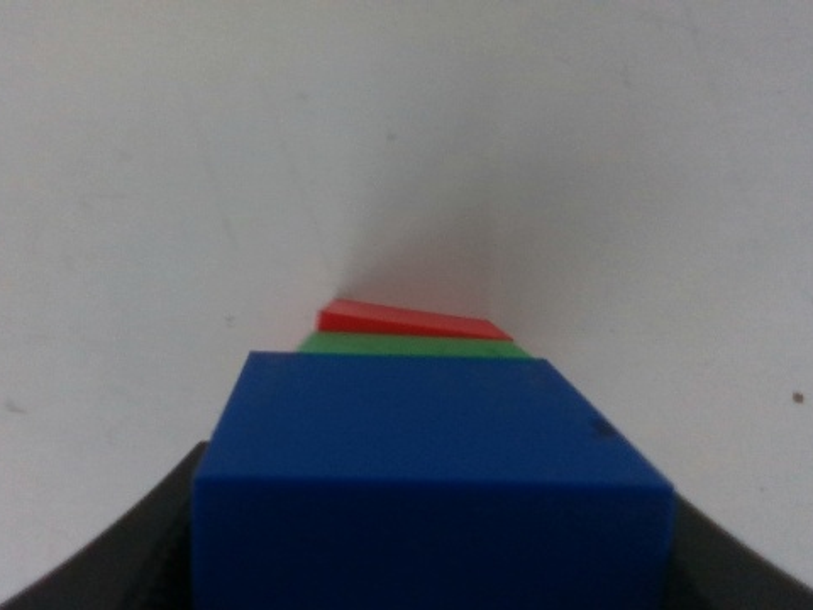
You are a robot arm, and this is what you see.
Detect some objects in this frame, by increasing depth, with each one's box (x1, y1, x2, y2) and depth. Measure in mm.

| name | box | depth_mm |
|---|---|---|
| green block | [298, 332, 530, 359] | 206 |
| red block | [317, 300, 512, 341] | 220 |

